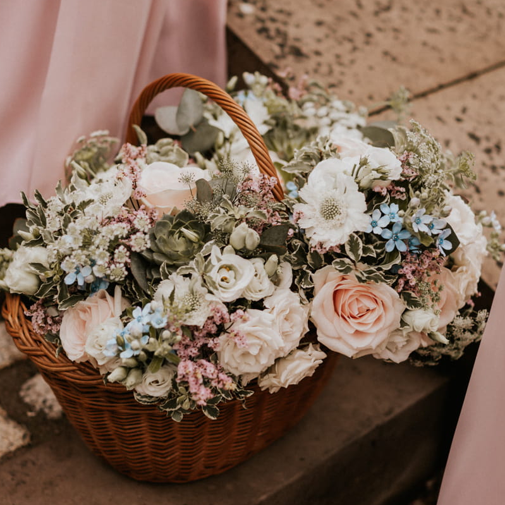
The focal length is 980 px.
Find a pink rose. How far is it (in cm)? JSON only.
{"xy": [353, 313], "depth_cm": 85.9}
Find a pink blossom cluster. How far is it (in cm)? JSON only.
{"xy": [200, 347], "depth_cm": 85.0}
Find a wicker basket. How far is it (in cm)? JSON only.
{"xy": [152, 425], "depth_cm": 91.0}
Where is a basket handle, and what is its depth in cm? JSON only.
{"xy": [222, 103], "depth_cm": 89.3}
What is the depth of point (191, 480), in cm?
102.5
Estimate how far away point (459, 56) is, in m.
1.44
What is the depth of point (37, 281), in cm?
87.6
